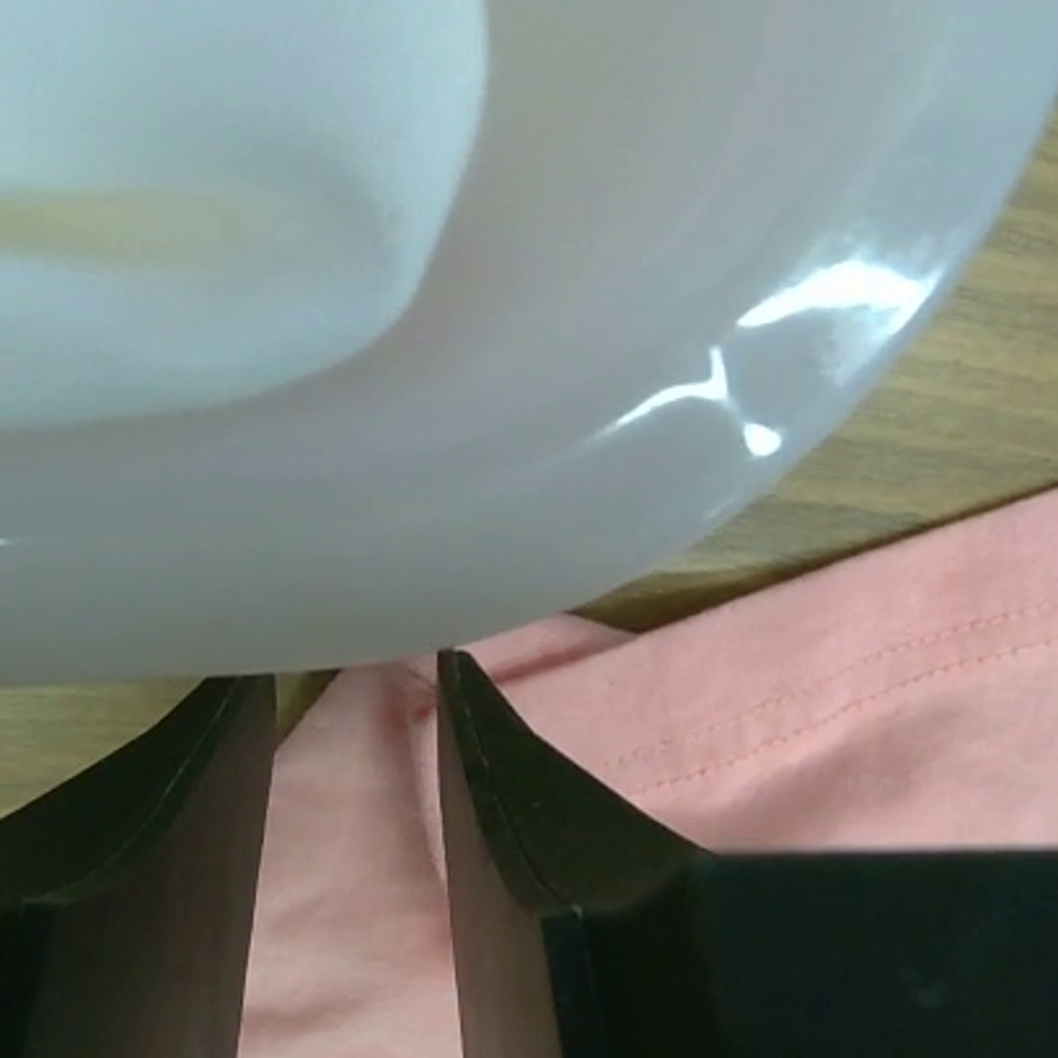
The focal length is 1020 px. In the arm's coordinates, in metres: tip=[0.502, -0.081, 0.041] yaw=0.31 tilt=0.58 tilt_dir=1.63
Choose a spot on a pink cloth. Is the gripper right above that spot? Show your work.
Pink cloth: at (994, 679)
Going straight down, the gripper lands at: (337, 622)
Gap right in the picture ≈ 0.124 m
Gap up in the picture ≈ -0.020 m
Picture right, in the arm's axes = (cos(yaw), sin(yaw)) = (cos(0.31), sin(0.31)) = (0.952, 0.305)
Picture up, in the arm's axes = (-sin(yaw), cos(yaw)) = (-0.305, 0.952)
Move = gap right * picture right + gap up * picture up = 0.124 * (0.952, 0.305) + (-0.020) * (-0.305, 0.952) = (0.124, 0.019) m
Target = tip + move = (0.502, -0.081) + (0.124, 0.019) = (0.626, -0.062) m
Distance to move = sqrt(0.124^2 + 0.019^2) = 0.125 m
Lined up (within 0.02 m)? 0.125 >= 0.02, so no
